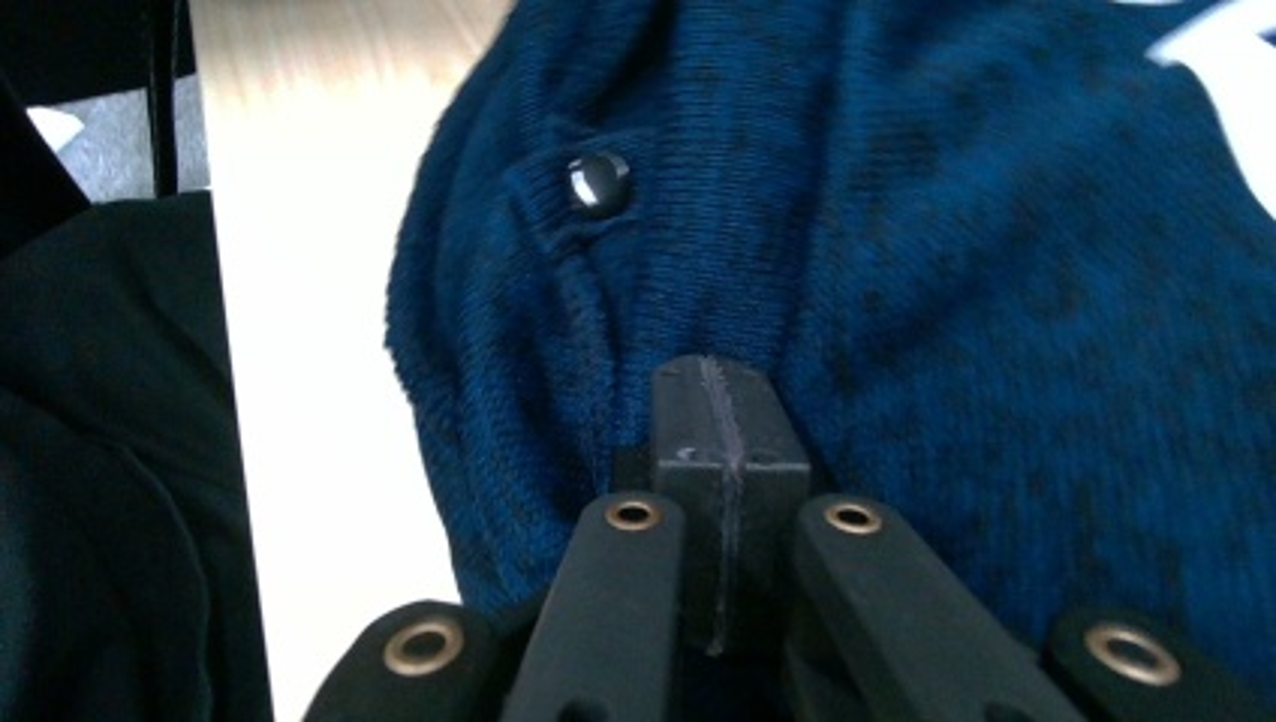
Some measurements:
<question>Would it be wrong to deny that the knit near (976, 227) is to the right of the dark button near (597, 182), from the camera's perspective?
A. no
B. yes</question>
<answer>B</answer>
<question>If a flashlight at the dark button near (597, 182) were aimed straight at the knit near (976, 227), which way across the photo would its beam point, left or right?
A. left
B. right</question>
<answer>B</answer>
